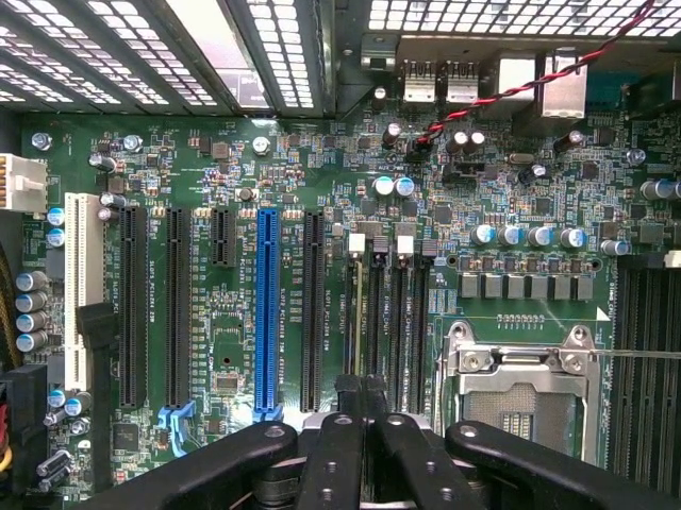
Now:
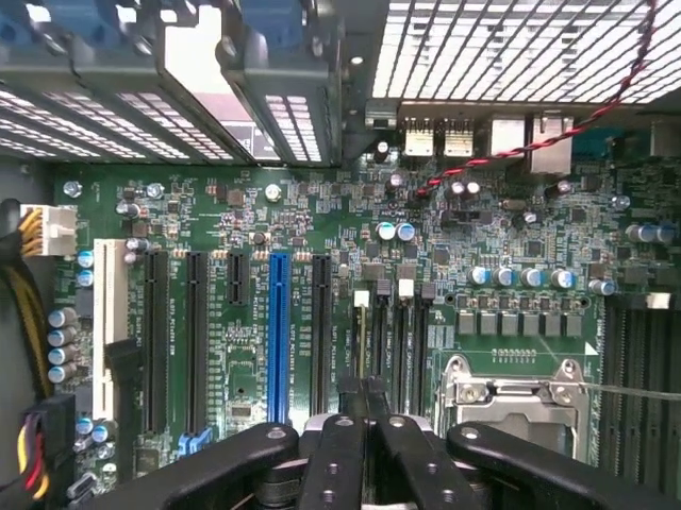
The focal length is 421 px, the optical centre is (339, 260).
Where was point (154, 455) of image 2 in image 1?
[133, 430]
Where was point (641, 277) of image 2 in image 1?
[656, 237]
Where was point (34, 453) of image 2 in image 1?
out of view
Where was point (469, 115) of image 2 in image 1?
[475, 54]
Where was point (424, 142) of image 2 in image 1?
[424, 88]
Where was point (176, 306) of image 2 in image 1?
[155, 269]
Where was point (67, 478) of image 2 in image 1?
[38, 455]
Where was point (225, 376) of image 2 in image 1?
[209, 345]
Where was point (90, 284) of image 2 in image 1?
[62, 244]
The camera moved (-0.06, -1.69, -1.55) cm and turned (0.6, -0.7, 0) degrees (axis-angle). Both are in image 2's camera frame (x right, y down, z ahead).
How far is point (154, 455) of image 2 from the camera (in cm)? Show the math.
Same point in image 1: (133, 430)
Lens distortion: small
Without the rotation = (133, 430) rotated by (-0.6, 0.7, 0) degrees = (138, 434)
Shift in y = 434 - 455 = -21 px
Pixels from centre = 434 - 260 = 174 px
Depth = (focal length × move down - pixels from centre × move ahead) / shift = (421 × (-1.69) - 174 × (-1.55)) / (-21) = (-711.49 - (-269.7)) / (-21) = -441.79 / (-21) = 21.0 cm
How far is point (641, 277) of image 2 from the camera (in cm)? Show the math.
Same point in image 1: (656, 237)
Lens distortion: small
Without the rotation = (656, 237) rotated by (-0.6, 0.7, 0) degrees = (664, 241)
Shift in y = 241 - 277 = -36 px
Pixels from centre = 241 - 260 = -19 px
Depth = (focal length × move down - pixels from centre × move ahead) / shift = (421 × (-1.69) - (-19) × (-1.55)) / (-36) = (-711.49 - 29.45) / (-36) = -740.94 / (-36) = 20.6 cm
